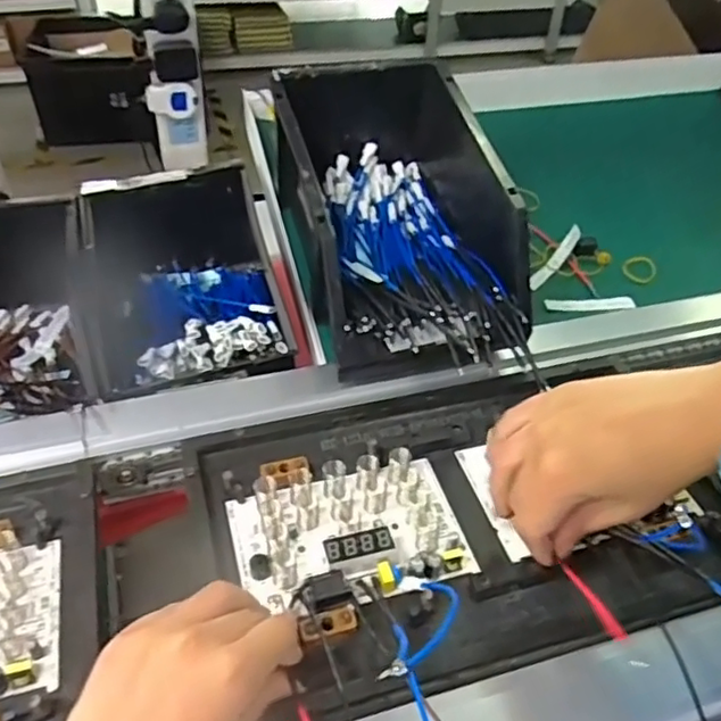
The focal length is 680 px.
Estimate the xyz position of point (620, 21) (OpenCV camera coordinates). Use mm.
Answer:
(472, -617, 1235)

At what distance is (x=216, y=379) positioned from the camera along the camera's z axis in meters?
0.53

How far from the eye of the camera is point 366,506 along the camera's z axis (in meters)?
0.43

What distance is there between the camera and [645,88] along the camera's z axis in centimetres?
86.7

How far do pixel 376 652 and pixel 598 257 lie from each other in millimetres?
422

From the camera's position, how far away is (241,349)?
560 millimetres

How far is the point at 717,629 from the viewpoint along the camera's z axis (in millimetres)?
365

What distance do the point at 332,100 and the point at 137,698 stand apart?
0.47 meters

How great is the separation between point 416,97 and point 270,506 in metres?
0.39

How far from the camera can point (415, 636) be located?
0.37 m

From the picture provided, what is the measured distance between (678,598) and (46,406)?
474mm

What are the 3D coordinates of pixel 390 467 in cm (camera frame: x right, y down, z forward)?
(2.0, 7.0, 44.2)

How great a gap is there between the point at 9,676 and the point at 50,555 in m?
0.07

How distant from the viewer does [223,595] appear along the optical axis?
0.33 metres

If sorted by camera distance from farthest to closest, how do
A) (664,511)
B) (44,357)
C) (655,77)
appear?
(655,77) > (44,357) > (664,511)

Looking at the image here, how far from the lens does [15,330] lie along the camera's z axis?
0.65 metres

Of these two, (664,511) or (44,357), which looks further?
(44,357)

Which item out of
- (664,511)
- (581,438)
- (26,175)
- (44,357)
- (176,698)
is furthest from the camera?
(26,175)

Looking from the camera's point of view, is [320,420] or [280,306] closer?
[320,420]

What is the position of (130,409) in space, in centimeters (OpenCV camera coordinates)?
(-16.3, 3.5, 48.0)

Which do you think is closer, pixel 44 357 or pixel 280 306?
pixel 280 306

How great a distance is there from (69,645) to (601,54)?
1.35 m

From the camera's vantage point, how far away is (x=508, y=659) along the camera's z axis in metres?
0.35
